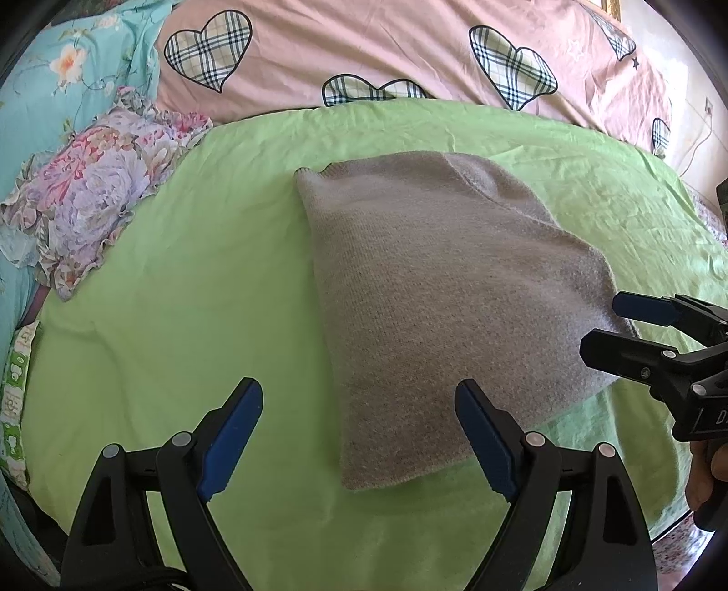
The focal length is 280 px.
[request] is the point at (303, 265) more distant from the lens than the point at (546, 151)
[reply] no
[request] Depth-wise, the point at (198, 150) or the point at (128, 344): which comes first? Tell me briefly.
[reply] Pretty sure it's the point at (128, 344).
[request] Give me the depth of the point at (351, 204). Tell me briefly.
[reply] Somewhere near 21.4 cm.
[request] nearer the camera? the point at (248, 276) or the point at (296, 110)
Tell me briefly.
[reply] That would be the point at (248, 276).
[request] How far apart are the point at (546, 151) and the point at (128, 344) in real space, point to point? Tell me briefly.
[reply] Best guess: 64.6 cm.
